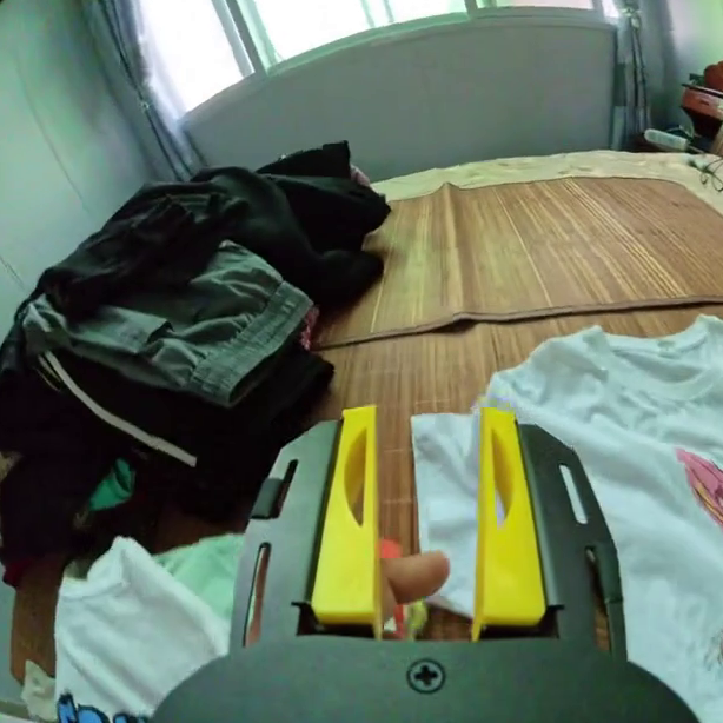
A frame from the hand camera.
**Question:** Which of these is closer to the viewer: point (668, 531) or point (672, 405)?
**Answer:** point (668, 531)

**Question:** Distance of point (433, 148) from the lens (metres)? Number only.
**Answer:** 1.615

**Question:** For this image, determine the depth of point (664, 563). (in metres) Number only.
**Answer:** 0.178

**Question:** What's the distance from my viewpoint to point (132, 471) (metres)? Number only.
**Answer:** 0.411

